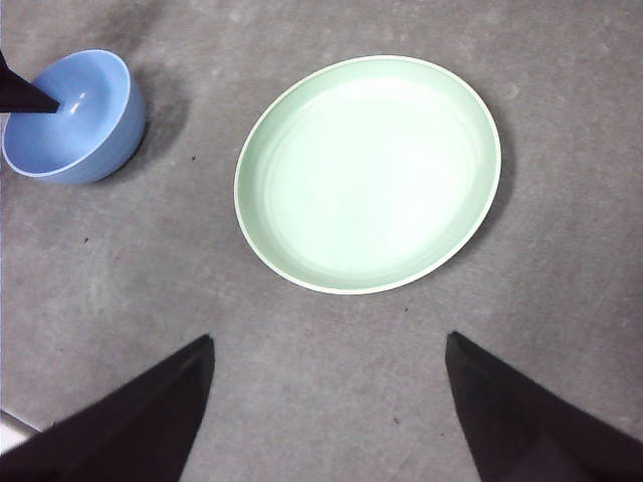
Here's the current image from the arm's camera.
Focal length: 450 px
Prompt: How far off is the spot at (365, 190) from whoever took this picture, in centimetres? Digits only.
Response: 35.0

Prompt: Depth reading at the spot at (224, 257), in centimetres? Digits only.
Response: 36.7

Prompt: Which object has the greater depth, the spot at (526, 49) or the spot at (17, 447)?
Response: spot at (526, 49)

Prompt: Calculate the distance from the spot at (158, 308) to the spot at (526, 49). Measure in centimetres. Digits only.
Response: 35.9

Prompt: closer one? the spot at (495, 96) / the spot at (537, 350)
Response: spot at (537, 350)

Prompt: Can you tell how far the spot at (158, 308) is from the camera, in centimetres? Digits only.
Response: 36.5

